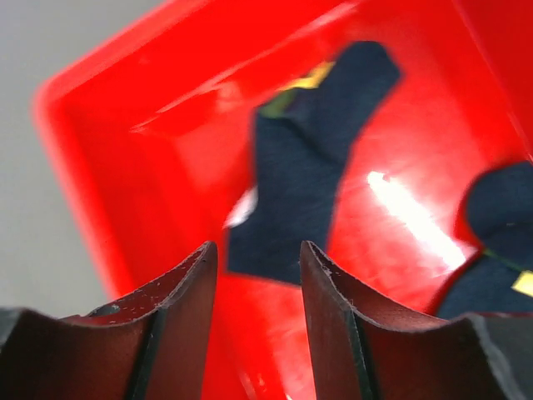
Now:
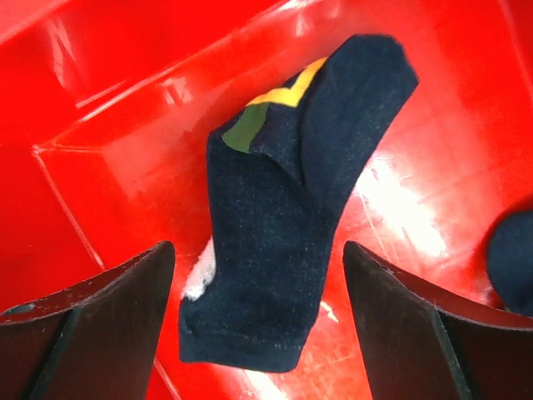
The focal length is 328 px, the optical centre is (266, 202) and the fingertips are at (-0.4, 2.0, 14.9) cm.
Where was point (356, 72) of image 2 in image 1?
[354, 65]
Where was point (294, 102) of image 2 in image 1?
[311, 85]
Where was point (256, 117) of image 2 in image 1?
[285, 97]
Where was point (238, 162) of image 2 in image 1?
[272, 129]
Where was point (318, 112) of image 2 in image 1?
[327, 91]
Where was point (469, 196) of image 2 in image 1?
[450, 160]
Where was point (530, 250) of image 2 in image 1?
[498, 199]
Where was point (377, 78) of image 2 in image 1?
[369, 70]
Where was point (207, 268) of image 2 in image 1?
[249, 204]
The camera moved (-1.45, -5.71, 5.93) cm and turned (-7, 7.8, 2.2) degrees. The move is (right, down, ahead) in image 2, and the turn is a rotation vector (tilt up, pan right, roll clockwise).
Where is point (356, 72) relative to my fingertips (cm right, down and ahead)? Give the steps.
Match in image 1: (354, 65)
Lens distortion: small
Corrected for the turn = (354, 65) rotated by (7, -7.8, -2.2) degrees = (305, 17)
Disparity in y = 17 − 72 = -55 px
Pixels from centre = 17 − 202 = -185 px
Depth = (focal length × move down − pixels from centre × move ahead) ÷ disparity = (328 × (-5.71) − (-185) × 5.93) ÷ (-55) = (-1872.88 − (-1097.05)) ÷ (-55) = -775.83 ÷ (-55) = 14.1 cm
Right of the camera = (x − centre x) × depth ÷ focal length = (356 − 266) × 14.1 ÷ 328 = 3.9 cm
Down from the camera = (y − centre y) × depth ÷ focal length = (72 − 202) × 14.1 ÷ 328 = -5.6 cm
From the fingertips = (right, down, depth) − fingertips = (3.9, -5.6, 14.1) − (-0.4, 2.0, 14.9) = (4.3, -7.6, -0.8) cm
If I closed now, would that point be between the fingertips? no
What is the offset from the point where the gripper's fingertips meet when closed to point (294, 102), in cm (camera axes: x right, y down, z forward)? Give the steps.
Match in image 1: (311, 85)
Lens distortion: small
Corrected for the turn = (311, 85) rotated by (7, -7.8, -2.2) degrees = (262, 38)
Disparity in y = 38 − 102 = -64 px
Pixels from centre = 38 − 202 = -164 px
Depth = (focal length × move down − pixels from centre × move ahead) ÷ disparity = (328 × (-5.71) − (-164) × 5.93) ÷ (-64) = (-1872.88 − (-972.52)) ÷ (-64) = -900.36 ÷ (-64) = 14.1 cm
Right of the camera = (x − centre x) × depth ÷ focal length = (294 − 266) × 14.1 ÷ 328 = 1.2 cm
Down from the camera = (y − centre y) × depth ÷ focal length = (102 − 202) × 14.1 ÷ 328 = -4.3 cm
From the fingertips = (right, down, depth) − fingertips = (1.2, -4.3, 14.1) − (-0.4, 2.0, 14.9) = (1.6, -6.3, -0.8) cm
If I closed now, would that point be between the fingertips? no
